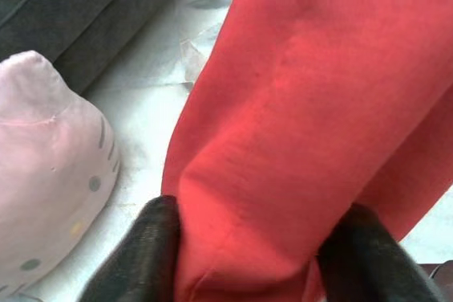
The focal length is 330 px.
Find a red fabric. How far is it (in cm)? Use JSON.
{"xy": [326, 104], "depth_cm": 6.0}
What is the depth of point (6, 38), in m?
0.468
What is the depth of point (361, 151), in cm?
6.0
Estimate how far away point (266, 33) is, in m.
0.078
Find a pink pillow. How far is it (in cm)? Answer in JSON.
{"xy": [43, 158], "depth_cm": 49.7}
